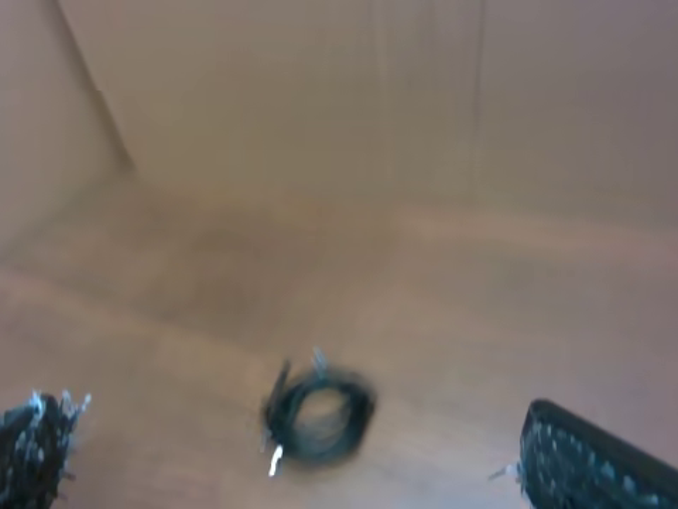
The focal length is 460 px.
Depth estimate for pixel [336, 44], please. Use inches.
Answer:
27 inches, roughly.
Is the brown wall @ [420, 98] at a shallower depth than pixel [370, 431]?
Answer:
no
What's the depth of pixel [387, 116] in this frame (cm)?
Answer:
Maybe 74 centimetres.
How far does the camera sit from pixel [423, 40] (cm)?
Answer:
It's 64 centimetres away.
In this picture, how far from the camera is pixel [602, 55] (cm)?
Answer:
Somewhere near 56 centimetres.
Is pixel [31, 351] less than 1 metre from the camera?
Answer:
yes
